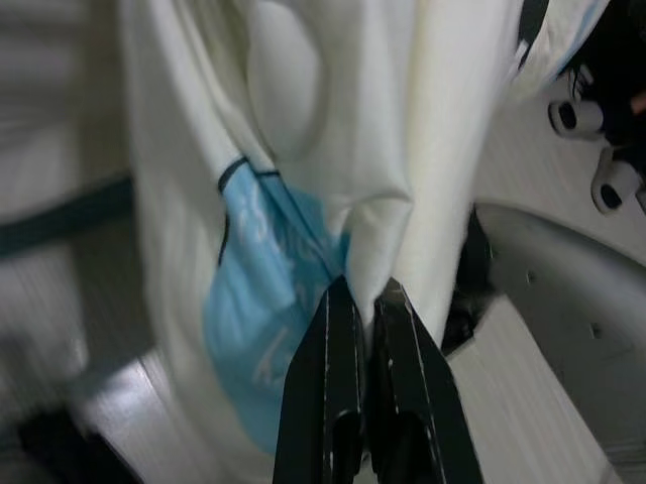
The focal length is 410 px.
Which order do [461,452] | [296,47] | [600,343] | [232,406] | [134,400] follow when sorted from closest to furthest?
[461,452]
[296,47]
[232,406]
[600,343]
[134,400]

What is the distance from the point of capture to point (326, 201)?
9.7cm

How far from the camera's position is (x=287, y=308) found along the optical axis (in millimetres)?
110

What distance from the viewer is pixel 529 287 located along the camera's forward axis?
27.1 centimetres

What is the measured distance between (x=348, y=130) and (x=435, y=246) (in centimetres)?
3.9

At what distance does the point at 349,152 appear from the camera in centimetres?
8.5

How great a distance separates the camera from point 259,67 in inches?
3.76

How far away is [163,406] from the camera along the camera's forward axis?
21.67 inches

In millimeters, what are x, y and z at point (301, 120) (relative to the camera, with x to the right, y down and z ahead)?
(-5, -28, 96)

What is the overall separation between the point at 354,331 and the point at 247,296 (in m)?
0.04

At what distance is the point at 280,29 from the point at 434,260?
6.4 centimetres

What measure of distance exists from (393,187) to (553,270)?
22.0cm

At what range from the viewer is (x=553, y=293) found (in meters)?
0.26

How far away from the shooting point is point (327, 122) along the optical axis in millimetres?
89

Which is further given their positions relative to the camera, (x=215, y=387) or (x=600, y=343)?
(x=600, y=343)

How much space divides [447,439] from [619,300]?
0.21 m

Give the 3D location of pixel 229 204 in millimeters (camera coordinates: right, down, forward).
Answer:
(-26, -10, 112)

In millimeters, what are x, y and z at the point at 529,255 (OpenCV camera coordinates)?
(135, 8, 276)

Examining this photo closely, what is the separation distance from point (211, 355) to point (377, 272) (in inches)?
2.61

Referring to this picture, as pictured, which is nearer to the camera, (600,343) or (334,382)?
(334,382)

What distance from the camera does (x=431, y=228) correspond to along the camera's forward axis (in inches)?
4.06

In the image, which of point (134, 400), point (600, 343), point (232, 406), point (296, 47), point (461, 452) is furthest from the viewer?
point (134, 400)
